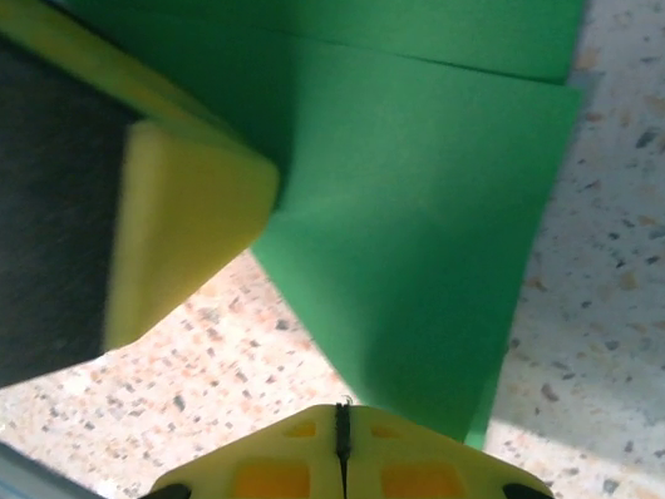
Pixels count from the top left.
distance from the surface at (277, 334) to the surface at (382, 163)? Reply in plain English.
Answer: I'd say 2 in.
does the surface at (14, 350) exceed 4 in in distance from the camera
Yes or no?
Answer: no
The surface at (277, 334) closer than 2 in to the lens? Yes or no?
Answer: no
Which one is closer to the lens, the surface at (124, 372) or the surface at (432, 177), in this image? Reply in plain English.
Answer: The surface at (432, 177), by the look of it.
From the camera, how far is the paper at (437, 270)? Reply in plain English.
Answer: The depth is 4 in.
which one is more distant the surface at (631, 54) or the surface at (93, 487)
Reply in plain English.
Answer: The surface at (93, 487) sits farther back.
How far is the surface at (432, 177) away from the surface at (124, 372)? Reply in plain English.
Answer: approx 4 in
